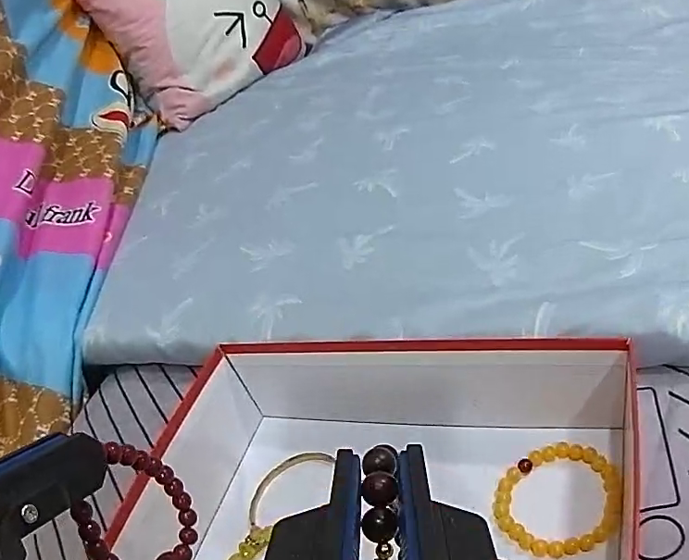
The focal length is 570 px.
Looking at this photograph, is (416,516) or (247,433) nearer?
(416,516)

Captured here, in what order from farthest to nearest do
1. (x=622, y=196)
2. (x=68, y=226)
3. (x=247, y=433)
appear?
(x=68, y=226), (x=622, y=196), (x=247, y=433)

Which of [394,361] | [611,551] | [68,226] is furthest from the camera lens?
[68,226]

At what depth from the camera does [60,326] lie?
453mm

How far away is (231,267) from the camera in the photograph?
451 millimetres

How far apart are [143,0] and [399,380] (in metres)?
0.76

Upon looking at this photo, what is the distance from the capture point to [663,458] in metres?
0.24

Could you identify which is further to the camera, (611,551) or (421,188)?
(421,188)

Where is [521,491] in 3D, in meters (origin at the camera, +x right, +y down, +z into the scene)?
(0.087, 0.103, 0.259)

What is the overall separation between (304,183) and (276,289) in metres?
0.16

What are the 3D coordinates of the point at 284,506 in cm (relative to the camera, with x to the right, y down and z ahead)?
(-3.4, 12.4, 29.8)

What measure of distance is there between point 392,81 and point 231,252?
1.197ft

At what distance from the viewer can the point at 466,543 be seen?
0.08 metres

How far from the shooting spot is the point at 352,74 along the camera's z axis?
78.6cm

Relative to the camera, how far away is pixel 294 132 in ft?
2.14

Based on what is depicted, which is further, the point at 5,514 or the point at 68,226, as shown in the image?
the point at 68,226

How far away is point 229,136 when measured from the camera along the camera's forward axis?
2.360 feet

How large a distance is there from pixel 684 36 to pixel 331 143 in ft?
1.62

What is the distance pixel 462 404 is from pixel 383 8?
0.90 metres

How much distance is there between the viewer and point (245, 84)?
34.94 inches

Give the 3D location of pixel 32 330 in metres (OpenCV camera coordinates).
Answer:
(-0.276, 0.040, 0.453)

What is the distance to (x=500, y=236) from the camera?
0.38 metres

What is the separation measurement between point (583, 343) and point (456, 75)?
506 millimetres
